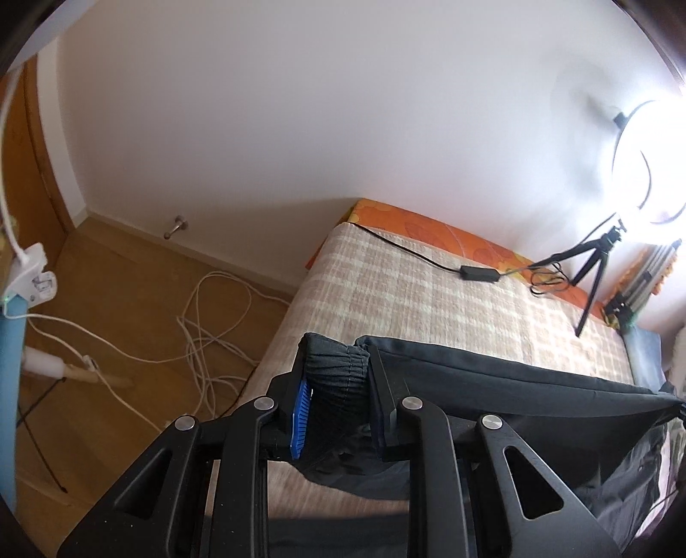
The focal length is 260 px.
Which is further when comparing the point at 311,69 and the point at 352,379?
the point at 311,69

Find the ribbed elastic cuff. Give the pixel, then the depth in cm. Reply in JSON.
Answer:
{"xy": [343, 369], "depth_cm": 10.8}

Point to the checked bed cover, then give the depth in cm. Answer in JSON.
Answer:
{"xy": [429, 292], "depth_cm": 32.0}

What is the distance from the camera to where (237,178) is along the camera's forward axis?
491 millimetres

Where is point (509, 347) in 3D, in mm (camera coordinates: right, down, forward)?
(218, 81, 282)

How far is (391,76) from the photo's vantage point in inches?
11.31

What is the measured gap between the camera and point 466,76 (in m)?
0.252

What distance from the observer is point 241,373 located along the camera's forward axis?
0.552 m

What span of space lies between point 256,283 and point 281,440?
0.688 m

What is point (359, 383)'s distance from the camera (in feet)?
0.348

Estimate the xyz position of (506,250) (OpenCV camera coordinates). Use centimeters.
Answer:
(31.9, -6.5, 43.0)

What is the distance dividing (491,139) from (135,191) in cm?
88.9

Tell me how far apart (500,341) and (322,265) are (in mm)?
249

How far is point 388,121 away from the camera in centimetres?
34.3

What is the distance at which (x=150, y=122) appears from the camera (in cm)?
40.7

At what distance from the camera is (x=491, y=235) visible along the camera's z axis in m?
0.431

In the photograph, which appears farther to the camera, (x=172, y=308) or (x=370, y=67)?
(x=172, y=308)

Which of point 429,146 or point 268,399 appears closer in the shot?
point 268,399

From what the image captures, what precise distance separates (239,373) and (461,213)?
56.7 cm
